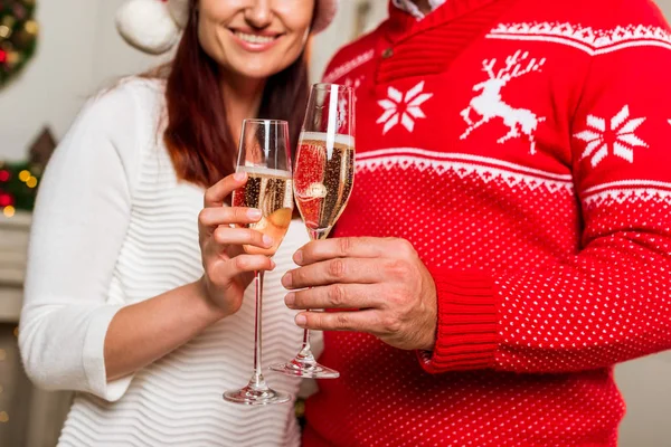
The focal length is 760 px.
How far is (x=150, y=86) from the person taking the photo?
1.70 meters

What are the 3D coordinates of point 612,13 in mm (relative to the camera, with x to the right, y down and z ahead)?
(497, -377, 1370)

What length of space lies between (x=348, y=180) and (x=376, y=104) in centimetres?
53

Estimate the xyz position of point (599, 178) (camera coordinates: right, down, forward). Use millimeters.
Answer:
(452, -77, 1302)

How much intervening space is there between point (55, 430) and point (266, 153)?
2502 millimetres

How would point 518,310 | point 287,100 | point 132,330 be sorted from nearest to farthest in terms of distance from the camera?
point 518,310, point 132,330, point 287,100

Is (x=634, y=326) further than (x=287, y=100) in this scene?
No

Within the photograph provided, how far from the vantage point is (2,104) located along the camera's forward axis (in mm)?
3453

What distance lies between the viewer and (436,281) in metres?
1.17

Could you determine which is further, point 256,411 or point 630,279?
point 256,411

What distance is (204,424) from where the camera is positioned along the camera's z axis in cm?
153

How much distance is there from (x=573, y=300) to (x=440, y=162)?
392mm

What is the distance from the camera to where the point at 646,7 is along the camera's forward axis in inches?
53.9

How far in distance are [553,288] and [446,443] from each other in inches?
14.3

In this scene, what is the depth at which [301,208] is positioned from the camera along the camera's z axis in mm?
1159

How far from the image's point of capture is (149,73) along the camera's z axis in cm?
181

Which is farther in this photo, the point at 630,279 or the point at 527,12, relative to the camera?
the point at 527,12

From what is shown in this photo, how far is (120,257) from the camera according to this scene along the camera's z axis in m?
1.58

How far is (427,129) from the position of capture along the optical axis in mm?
1501

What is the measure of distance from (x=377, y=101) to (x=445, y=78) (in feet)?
0.58

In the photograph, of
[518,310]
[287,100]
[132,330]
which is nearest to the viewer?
[518,310]

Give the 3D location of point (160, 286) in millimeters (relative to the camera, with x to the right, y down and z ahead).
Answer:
(-358, 129, 1561)

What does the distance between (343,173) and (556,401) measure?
604 mm
